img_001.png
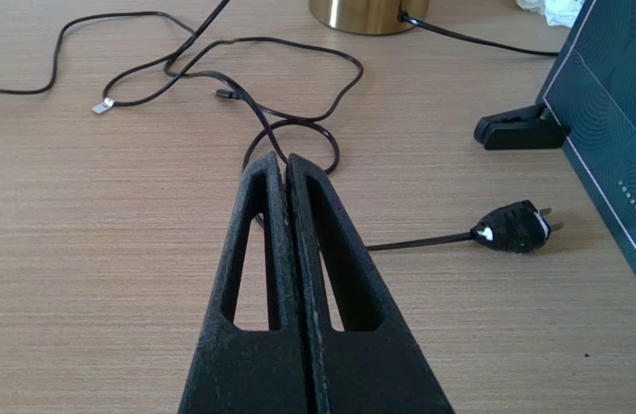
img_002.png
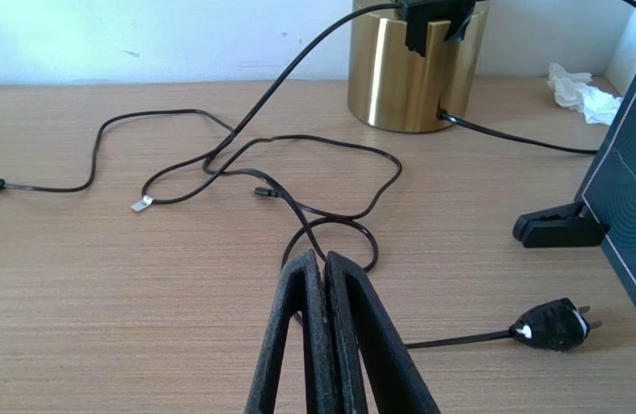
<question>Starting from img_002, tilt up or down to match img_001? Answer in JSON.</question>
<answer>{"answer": "down"}</answer>
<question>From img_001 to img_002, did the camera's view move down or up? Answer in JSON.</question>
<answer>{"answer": "up"}</answer>
